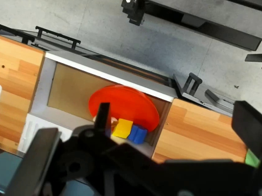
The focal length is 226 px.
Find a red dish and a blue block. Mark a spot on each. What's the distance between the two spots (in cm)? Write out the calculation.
Red dish: at (128, 105), depth ≈ 59.6 cm
Blue block: at (138, 134), depth ≈ 60.3 cm
Offset across the image ≈ 8.3 cm
Depth offset = 60.3 - 59.6 = 0.7 cm
Straight-line distance = √(offset across the image² + depth offset²) = √(8.3² + 0.7²) = 8.3 cm
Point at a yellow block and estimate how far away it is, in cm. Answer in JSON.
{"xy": [123, 128], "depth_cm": 61.7}
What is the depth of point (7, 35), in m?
0.674
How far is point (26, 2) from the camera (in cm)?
121.8
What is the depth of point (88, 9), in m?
1.172
